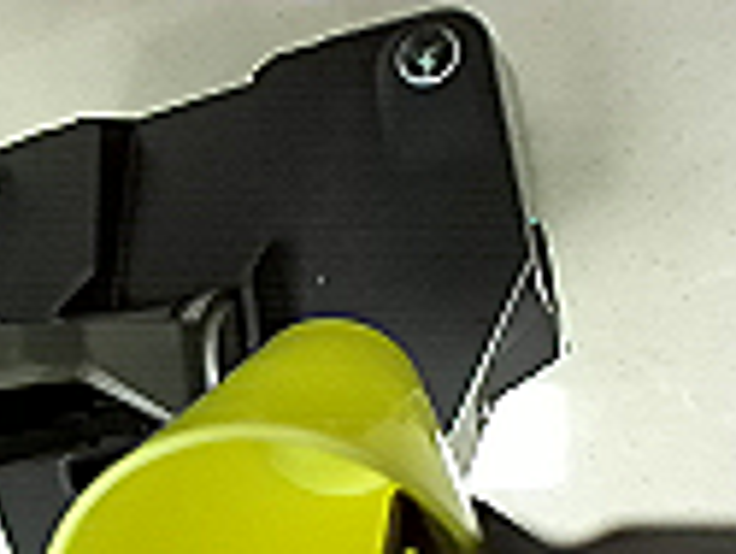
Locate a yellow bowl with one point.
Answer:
(291, 444)

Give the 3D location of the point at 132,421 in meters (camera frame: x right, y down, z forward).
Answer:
(-0.152, 0.094, 0.340)

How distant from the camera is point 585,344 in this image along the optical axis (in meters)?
0.67

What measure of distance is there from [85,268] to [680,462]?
69.9 centimetres

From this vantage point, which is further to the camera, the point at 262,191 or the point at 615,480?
the point at 615,480

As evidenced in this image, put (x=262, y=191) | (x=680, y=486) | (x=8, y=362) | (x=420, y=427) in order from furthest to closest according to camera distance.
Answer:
(x=680, y=486), (x=262, y=191), (x=8, y=362), (x=420, y=427)

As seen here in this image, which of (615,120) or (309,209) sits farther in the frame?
(615,120)

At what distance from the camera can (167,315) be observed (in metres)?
0.40

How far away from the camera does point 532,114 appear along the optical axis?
70.9cm

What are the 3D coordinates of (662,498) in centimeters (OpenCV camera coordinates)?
(34.6, 26.0, 63.6)

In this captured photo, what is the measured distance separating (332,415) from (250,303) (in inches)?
13.00

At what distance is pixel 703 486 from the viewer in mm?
627

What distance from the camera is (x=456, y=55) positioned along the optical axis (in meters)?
0.46

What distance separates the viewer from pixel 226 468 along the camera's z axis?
0.454ft

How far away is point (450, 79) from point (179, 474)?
0.41 m

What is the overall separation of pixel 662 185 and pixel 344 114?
42.2cm

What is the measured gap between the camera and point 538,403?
26.63 inches

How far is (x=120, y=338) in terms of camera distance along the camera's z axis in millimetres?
328
